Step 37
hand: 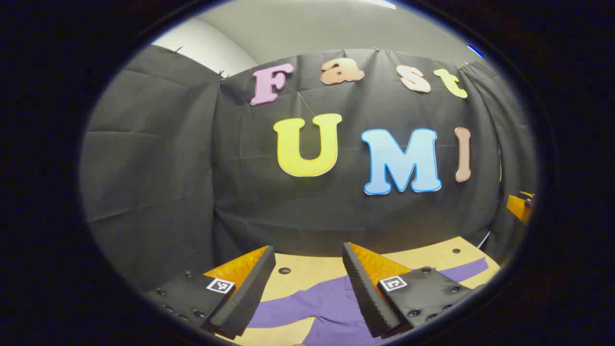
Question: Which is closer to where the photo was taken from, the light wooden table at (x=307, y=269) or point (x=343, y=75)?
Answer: light wooden table at (x=307, y=269)

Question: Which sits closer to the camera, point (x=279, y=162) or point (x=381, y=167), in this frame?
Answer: point (x=381, y=167)

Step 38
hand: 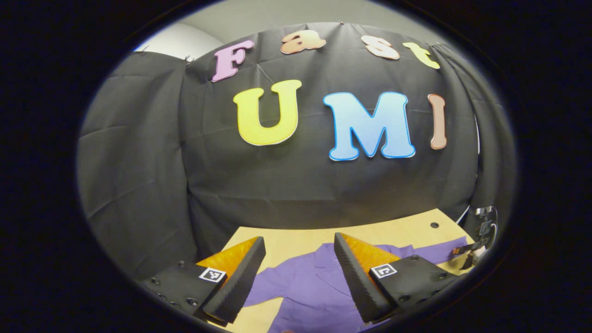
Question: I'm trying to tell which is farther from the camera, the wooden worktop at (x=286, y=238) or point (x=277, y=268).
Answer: wooden worktop at (x=286, y=238)

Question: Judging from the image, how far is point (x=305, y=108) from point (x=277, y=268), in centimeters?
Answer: 77.9

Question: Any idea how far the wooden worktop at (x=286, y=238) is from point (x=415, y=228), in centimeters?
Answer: 67.7

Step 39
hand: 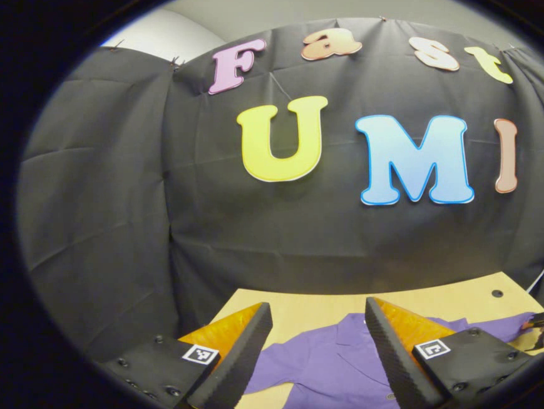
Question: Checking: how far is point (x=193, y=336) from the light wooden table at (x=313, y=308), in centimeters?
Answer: 64.3

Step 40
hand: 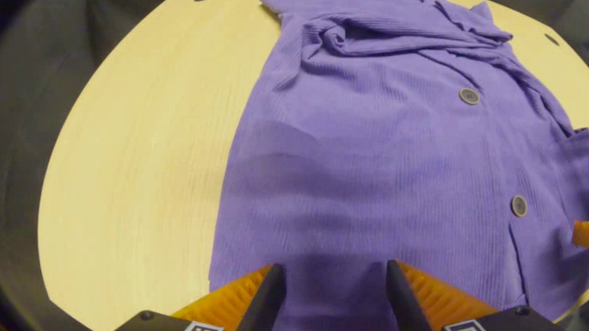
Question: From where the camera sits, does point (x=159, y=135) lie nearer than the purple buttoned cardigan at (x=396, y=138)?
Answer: No

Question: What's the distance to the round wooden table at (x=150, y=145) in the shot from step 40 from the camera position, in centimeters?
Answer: 21.7

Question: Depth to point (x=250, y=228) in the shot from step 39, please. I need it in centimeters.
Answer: 80.0

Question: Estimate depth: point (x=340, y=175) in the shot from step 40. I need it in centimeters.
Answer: 17.4

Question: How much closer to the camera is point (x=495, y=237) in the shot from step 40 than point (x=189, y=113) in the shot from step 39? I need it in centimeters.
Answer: 79.3

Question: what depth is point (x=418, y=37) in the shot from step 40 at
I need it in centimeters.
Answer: 22.4

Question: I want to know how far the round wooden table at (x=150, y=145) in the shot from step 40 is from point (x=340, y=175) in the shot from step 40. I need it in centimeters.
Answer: 18.6

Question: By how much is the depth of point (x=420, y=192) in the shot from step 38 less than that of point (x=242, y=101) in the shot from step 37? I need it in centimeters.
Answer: 34.3

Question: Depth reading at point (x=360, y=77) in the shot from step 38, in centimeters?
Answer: 55.4

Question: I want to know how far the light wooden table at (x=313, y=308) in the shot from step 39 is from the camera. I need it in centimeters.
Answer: 60.8

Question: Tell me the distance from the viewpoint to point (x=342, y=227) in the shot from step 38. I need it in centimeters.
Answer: 68.6

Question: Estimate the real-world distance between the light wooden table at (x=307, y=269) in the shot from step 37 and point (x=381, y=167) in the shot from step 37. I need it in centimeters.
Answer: 64.8

